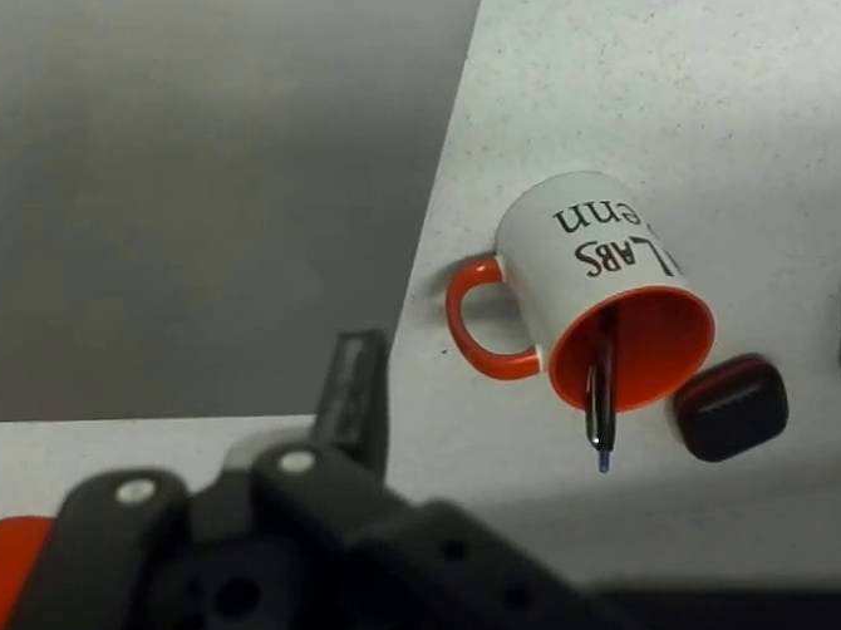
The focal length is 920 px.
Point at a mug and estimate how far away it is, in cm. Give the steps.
Position in the image: (580, 260)
Edge pixels: (504, 214), (638, 406)
Apparent size = √((638 - 504)² + (406 - 214)²) = 234 px
Actual size ≈ 12.1 cm
Depth = focal length × actual size / apparent size = 920 × 12.1 / 234 = 47.6 cm
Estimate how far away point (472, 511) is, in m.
0.646
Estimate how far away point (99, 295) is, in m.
0.449
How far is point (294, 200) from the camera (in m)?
0.441
